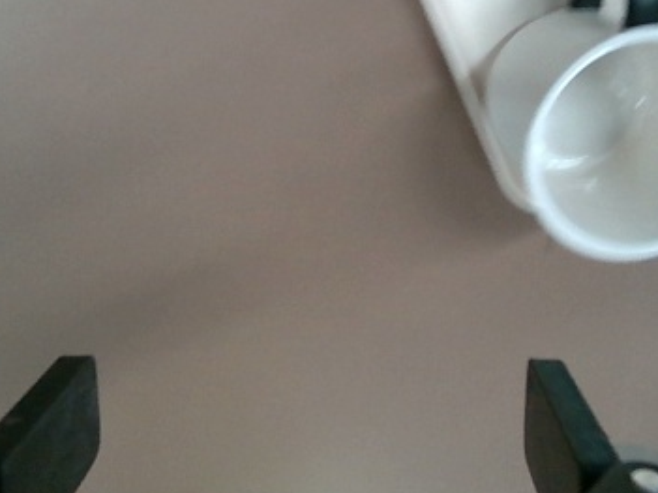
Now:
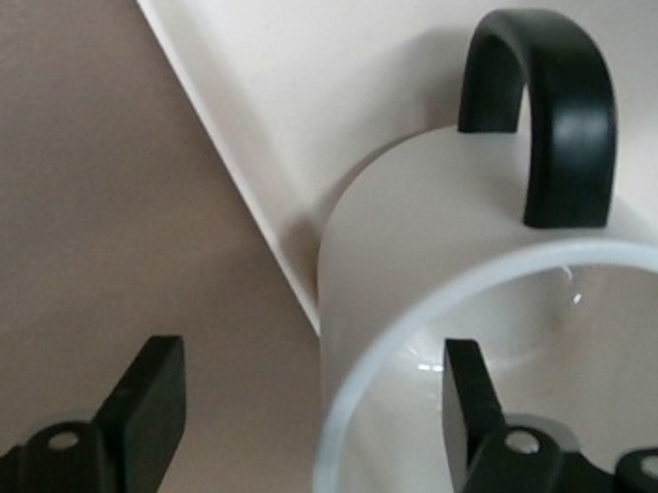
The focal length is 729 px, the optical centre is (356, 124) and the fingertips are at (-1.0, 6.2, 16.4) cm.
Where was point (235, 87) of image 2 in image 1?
out of view
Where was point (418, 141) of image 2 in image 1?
[544, 18]
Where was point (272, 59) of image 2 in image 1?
out of view
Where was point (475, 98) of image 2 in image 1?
out of view
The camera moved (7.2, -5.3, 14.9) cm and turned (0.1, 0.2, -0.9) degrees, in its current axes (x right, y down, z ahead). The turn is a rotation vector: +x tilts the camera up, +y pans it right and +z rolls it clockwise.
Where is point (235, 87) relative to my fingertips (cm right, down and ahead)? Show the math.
Match in image 1: out of view, so can't triangulate
Depth ≈ 19.5 cm
Right of the camera = (x - centre x) · depth / focal length = (235 - 356) · 19.5 / 729 = -3.2 cm
Down from the camera = (y - centre y) · depth / focal length = (87 - 124) · 19.5 / 729 = -1.0 cm
Offset = (right, down, depth) - fingertips = (-3.2, -1.0, 19.5) - (-1.0, 6.2, 16.4) = (-2.2, -7.2, 3.1) cm
Between the fingers? no
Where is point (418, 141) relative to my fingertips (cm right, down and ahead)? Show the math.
Match in image 1: (544, 18)
Lens distortion: small
Without the rotation = (544, 18) rotated by (-0.1, -0.2, 0.9) degrees = (543, 22)
Disparity in x = 543 - 418 = 125 px
Pixels from centre = 543 - 356 = 187 px
Depth = (focal length · move right - pixels from centre · move ahead) / disparity = (729 · 7.2 - 187 · 14.9) / 125 = (5248.8 - 2786.3) / 125 = 2462.5 / 125 = 19.7 cm
Right of the camera = (x - centre x) · depth / focal length = (418 - 356) · 19.7 / 729 = 1.7 cm
Down from the camera = (y - centre y) · depth / focal length = (141 - 124) · 19.7 / 729 = 0.5 cm
Offset = (right, down, depth) - fingertips = (1.7, 0.5, 19.7) - (-1.0, 6.2, 16.4) = (2.7, -5.7, 3.3) cm
Between the fingers? no
